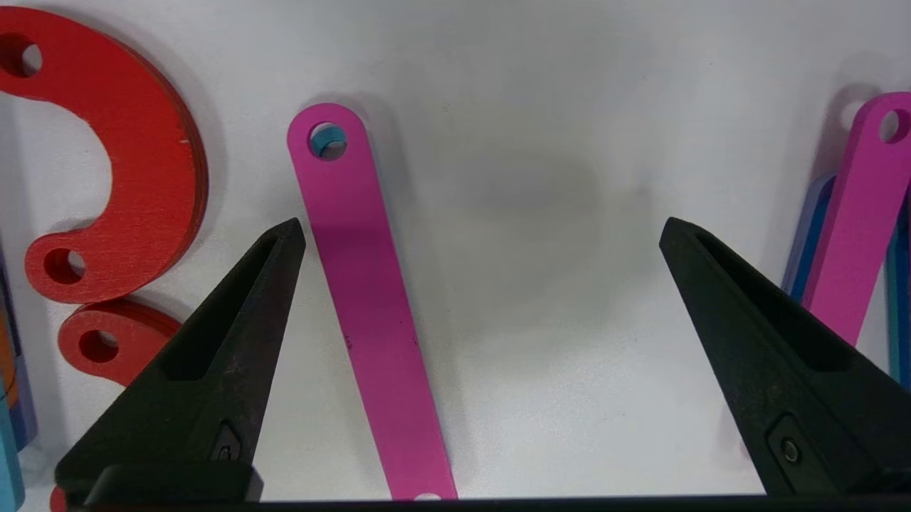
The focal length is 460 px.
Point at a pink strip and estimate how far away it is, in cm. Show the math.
Position in the image: (366, 284)
Edge pixels: (337, 314), (407, 295)
Apparent size = √((407 − 337)² + (314 − 295)²) = 73 px
True size ≈ 2.0 cm
Depth = focal length × true size / apparent size = 460 × 2.0 / 73 = 12.6 cm
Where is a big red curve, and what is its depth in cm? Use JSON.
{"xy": [153, 163], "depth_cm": 11.4}
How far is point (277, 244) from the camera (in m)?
0.105
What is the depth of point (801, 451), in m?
0.073
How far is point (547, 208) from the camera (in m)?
0.136
